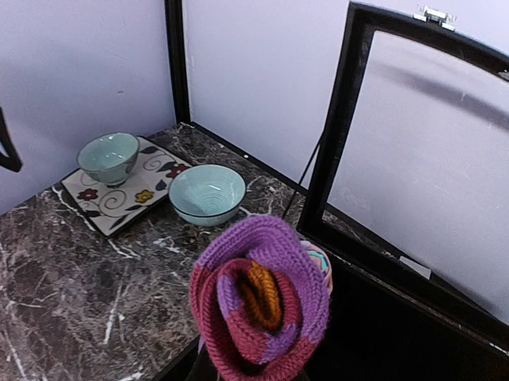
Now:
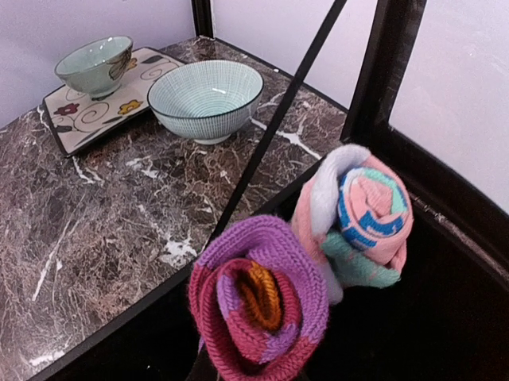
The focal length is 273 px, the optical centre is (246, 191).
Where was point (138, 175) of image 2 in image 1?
[165, 251]
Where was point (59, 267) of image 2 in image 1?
[121, 318]
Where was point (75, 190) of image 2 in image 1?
[117, 263]
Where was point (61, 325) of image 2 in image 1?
[134, 355]
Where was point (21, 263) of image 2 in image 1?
[86, 319]
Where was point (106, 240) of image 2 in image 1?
[154, 297]
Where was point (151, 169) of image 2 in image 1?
[174, 246]
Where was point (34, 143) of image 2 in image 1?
[63, 222]
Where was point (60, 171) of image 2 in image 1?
[99, 248]
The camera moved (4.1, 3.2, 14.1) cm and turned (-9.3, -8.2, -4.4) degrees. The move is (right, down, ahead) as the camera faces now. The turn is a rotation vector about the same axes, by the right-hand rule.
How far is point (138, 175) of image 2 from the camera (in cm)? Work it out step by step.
Match in image 1: (165, 251)
Lens distortion: too large to triangulate
Depth by eye ≈ 25.4 cm
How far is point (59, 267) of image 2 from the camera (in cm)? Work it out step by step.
Match in image 1: (121, 318)
Lens distortion: too large to triangulate
Depth by eye ≈ 19.2 cm
